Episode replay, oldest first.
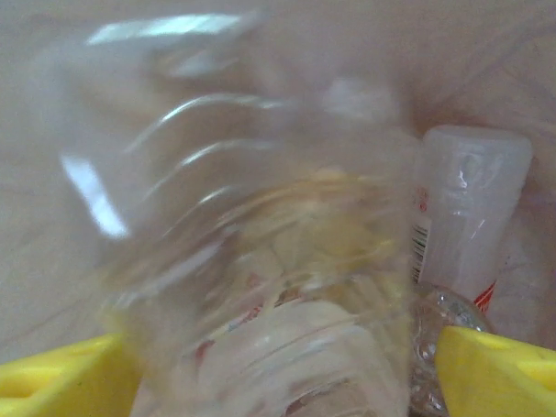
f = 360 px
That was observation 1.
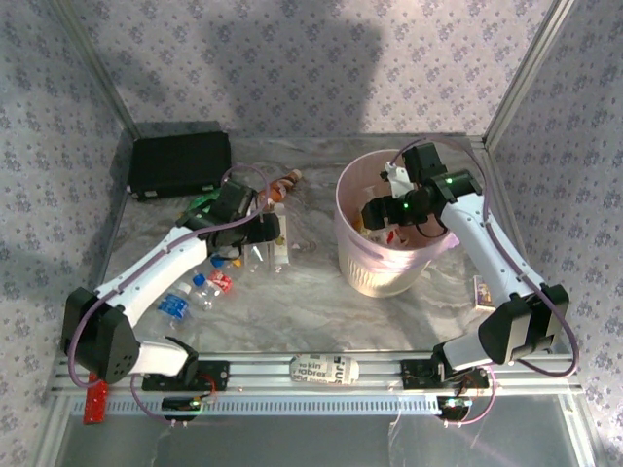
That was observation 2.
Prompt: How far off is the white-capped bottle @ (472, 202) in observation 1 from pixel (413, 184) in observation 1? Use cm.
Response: 3.2 cm

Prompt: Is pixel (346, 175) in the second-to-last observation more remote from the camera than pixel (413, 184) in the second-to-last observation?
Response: no

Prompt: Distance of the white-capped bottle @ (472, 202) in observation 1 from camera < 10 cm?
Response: no

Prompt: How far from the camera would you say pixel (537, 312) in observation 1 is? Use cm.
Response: 24.6 cm

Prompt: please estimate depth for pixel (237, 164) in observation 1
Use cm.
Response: 13.7 cm

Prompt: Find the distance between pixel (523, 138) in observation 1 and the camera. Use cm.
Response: 16.4 cm

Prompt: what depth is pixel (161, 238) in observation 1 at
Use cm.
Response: 12.9 cm

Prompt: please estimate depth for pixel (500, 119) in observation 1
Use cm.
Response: 16.2 cm

